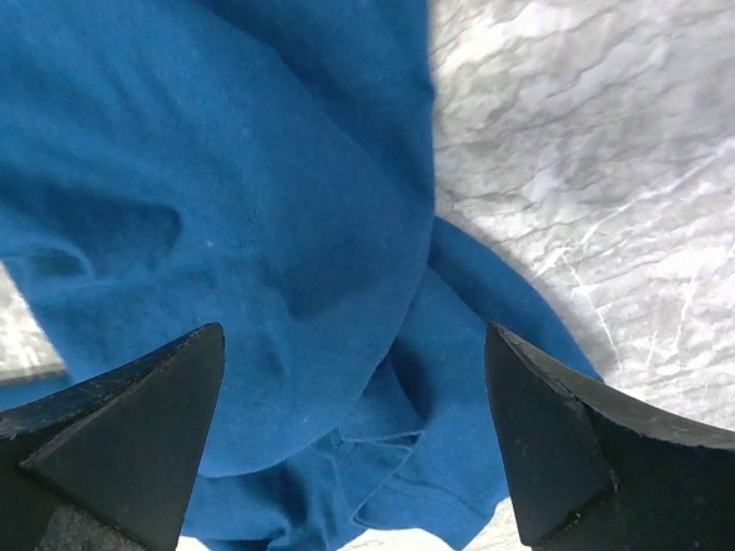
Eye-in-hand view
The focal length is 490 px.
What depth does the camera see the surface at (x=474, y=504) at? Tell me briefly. Looks like 0.22m.
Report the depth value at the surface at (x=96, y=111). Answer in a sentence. That's 0.14m.
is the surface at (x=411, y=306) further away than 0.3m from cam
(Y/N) N
